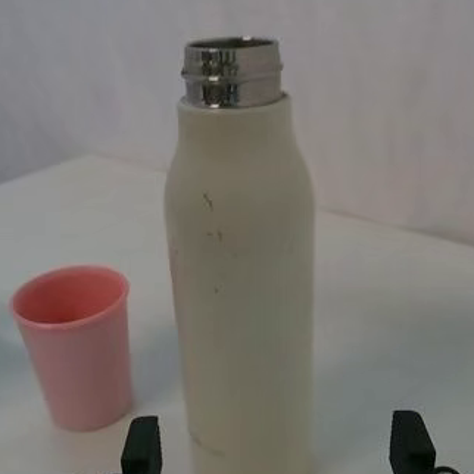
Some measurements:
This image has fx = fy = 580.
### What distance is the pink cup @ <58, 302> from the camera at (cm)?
37

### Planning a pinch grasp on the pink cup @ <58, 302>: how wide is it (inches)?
2

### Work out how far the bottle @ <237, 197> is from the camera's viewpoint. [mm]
228

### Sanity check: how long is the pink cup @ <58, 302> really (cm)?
10

